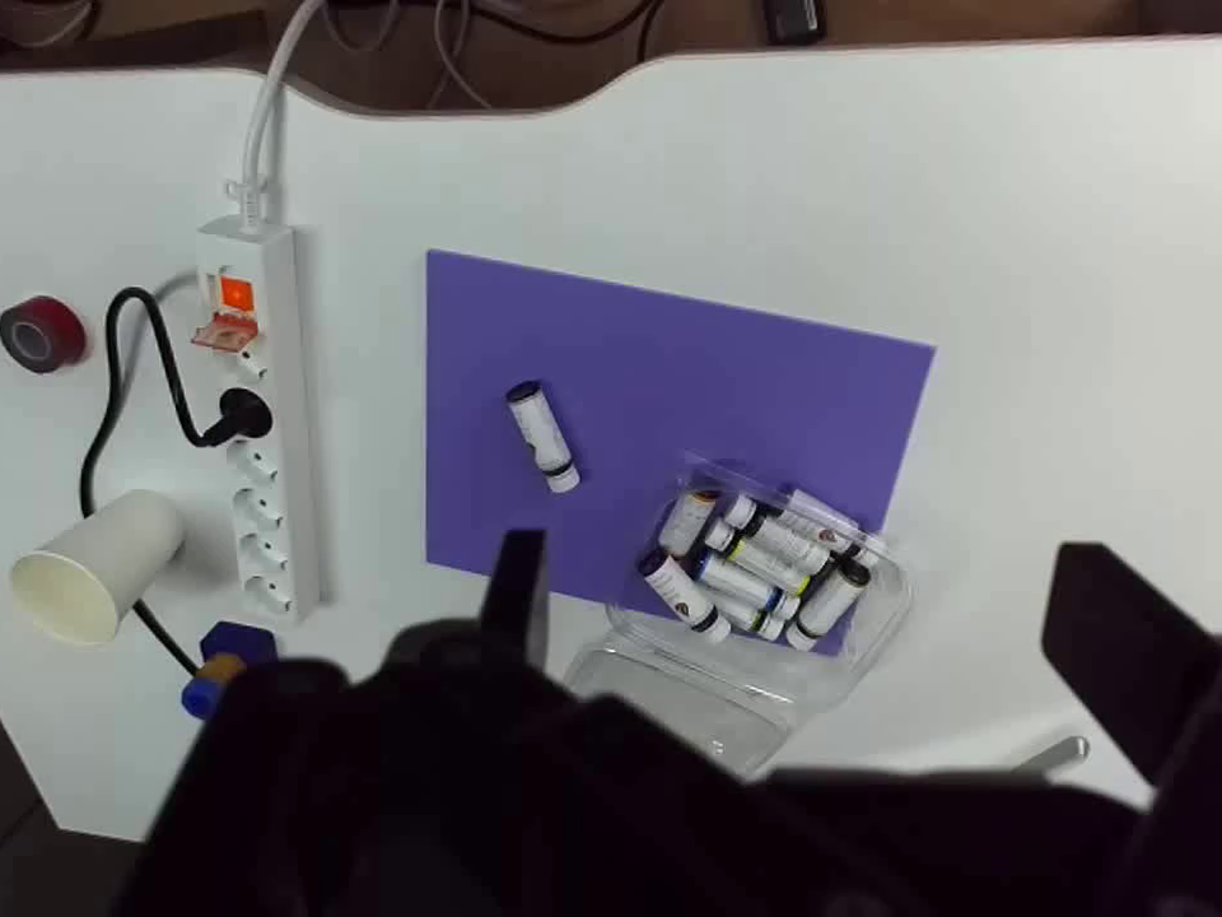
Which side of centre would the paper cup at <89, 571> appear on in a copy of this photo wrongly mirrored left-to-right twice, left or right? Left
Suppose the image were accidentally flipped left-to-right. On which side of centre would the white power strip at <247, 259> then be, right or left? Right
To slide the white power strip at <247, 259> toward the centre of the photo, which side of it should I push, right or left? Left
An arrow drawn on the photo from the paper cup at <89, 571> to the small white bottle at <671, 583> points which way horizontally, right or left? Right
